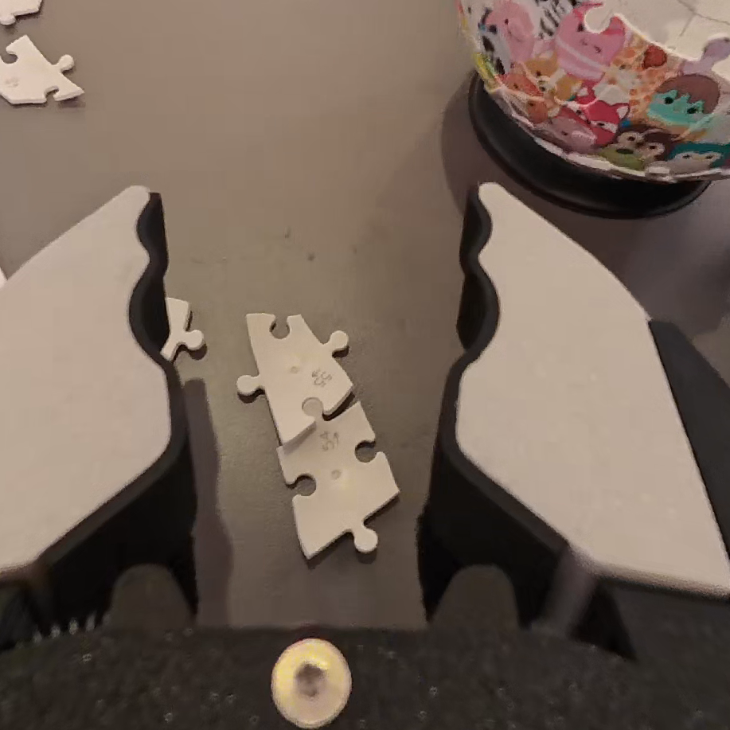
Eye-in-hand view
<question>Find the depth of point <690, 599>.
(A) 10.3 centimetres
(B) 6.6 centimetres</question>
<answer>B</answer>
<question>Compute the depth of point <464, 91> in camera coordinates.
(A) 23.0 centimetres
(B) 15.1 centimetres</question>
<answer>A</answer>
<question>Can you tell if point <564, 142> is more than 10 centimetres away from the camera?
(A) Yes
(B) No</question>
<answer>A</answer>
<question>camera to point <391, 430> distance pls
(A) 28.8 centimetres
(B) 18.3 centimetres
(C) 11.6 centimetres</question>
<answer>B</answer>
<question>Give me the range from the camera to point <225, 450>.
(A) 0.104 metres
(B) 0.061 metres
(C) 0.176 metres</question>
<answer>C</answer>
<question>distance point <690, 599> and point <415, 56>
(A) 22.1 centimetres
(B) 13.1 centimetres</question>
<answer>A</answer>
